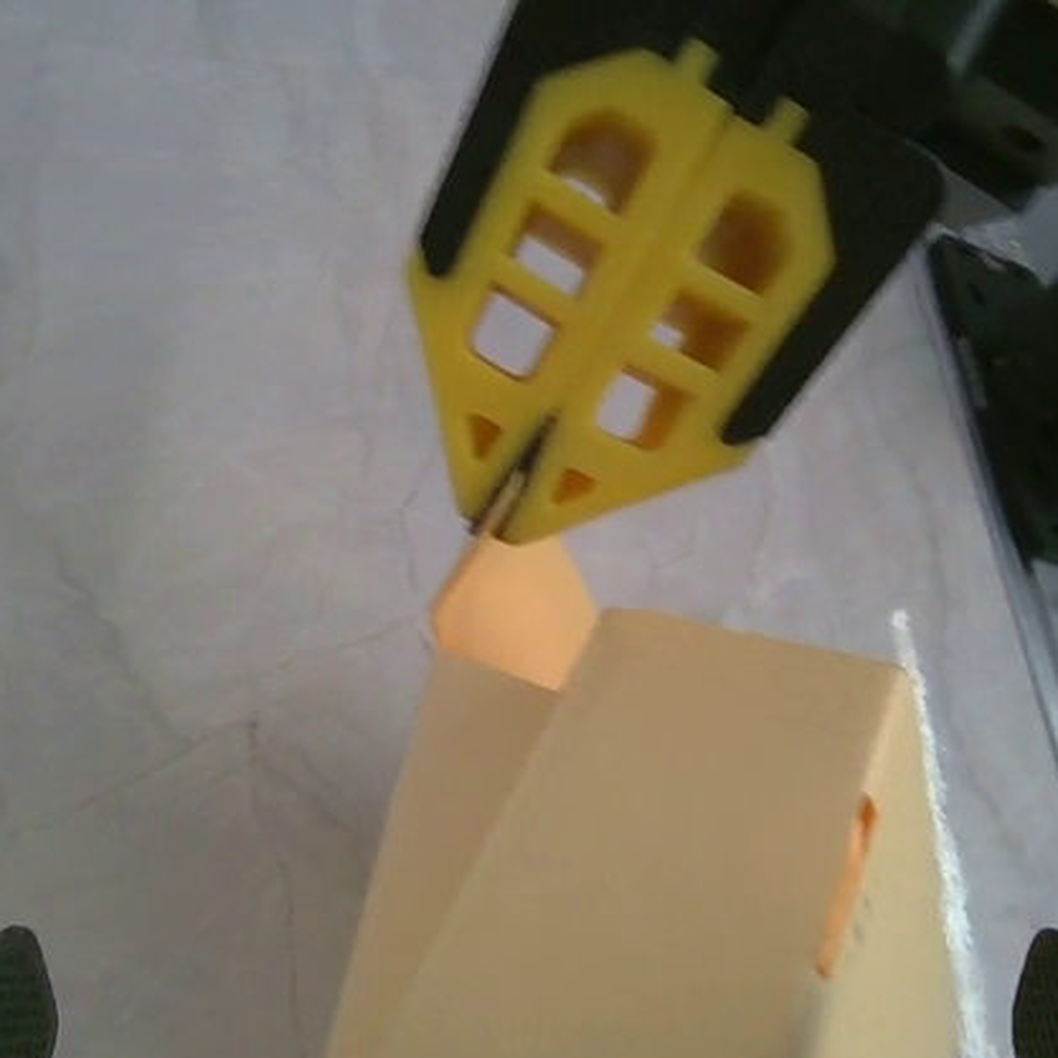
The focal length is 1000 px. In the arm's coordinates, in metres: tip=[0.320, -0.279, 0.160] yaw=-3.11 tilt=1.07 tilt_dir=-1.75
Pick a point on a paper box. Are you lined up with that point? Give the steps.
Paper box: at (650, 983)
Where the gripper would land, going straight down: (487, 1017)
Gap right in the picture ≈ 0.014 m
Gap up in the picture ≈ 0.003 m
Picture right, in the arm's axes = (cos(yaw), sin(yaw)) = (cos(-3.11), sin(-3.11)) = (-1.000, -0.032)
Picture up, in the arm's axes = (-sin(yaw), cos(yaw)) = (0.032, -1.000)
Move = gap right × picture right + gap up × picture up = 0.014 × (-1.000, -0.032) + 0.003 × (0.032, -1.000) = (-0.014, -0.003) m
New position = tip + move = (0.320, -0.279) + (-0.014, -0.003) = (0.306, -0.282) m
Distance to move = √((-0.014)² + (-0.003)²) = 0.014 m
Lined up (within 0.02 m)? 0.014 < 0.02, so yes
